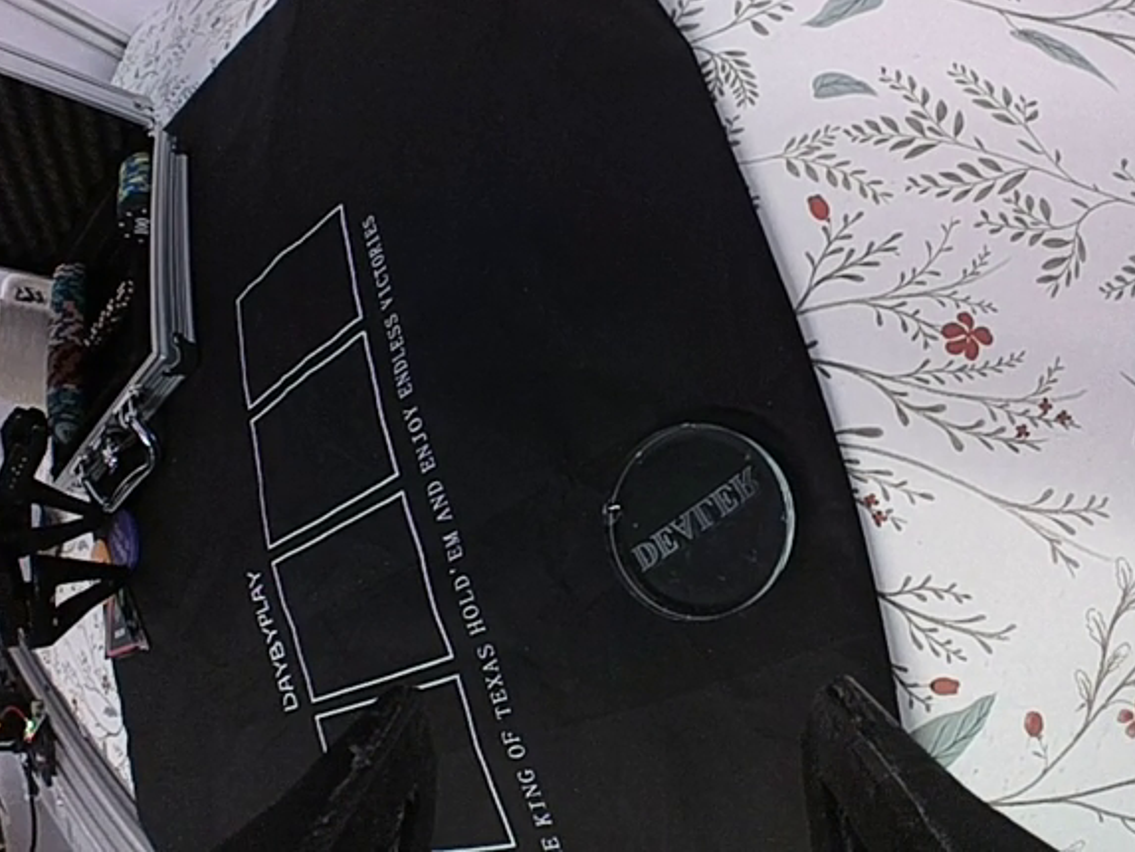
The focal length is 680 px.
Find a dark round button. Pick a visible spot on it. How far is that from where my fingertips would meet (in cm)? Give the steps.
Where the fingertips would meet: pixel (618, 717), depth ~ 9.3 cm
Dark round button: pixel (700, 514), depth ~ 20.0 cm
Ahead = object depth - fingertip depth = 20.0 - 9.3 = 10.7 cm
Right of the fingertips ~ 2.6 cm
Down from the fingertips ~ -1.0 cm
Straight-line distance = sqrt(ahead**2 + right**2 + down**2) = sqrt(10.7**2 + 2.6**2 + (-1.0)**2) = 11.1 cm
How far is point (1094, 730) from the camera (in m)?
0.140
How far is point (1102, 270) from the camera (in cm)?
16.4
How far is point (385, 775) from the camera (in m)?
0.077
